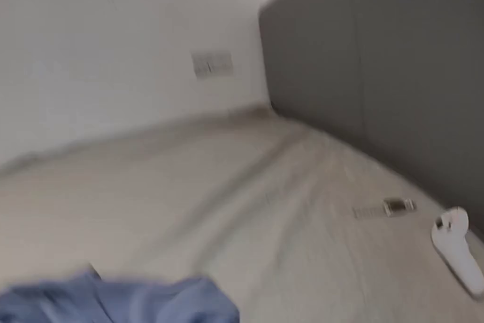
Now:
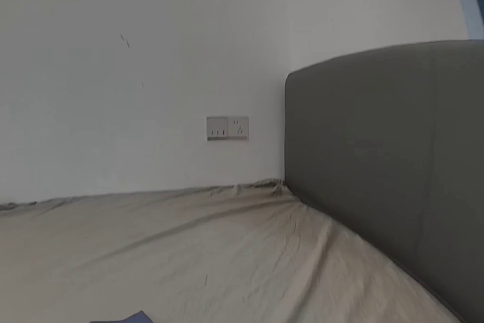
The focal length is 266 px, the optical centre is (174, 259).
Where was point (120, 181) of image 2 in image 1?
[125, 121]
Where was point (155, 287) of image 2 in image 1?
[151, 174]
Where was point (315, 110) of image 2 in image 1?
[281, 37]
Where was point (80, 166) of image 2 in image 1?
[90, 114]
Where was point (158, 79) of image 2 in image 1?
[145, 32]
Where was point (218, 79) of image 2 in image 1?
[198, 24]
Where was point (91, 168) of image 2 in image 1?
[99, 114]
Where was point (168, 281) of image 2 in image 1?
[160, 170]
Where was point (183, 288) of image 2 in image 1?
[171, 172]
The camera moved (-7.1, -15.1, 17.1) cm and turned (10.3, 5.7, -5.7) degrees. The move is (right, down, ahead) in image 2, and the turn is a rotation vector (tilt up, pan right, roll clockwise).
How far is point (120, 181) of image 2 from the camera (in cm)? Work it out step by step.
Match in image 1: (125, 121)
Lens distortion: too large to triangulate
Depth by eye ≈ 108.8 cm
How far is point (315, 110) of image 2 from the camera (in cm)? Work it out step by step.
Match in image 1: (281, 37)
Lens distortion: too large to triangulate
Depth by eye ≈ 71.4 cm
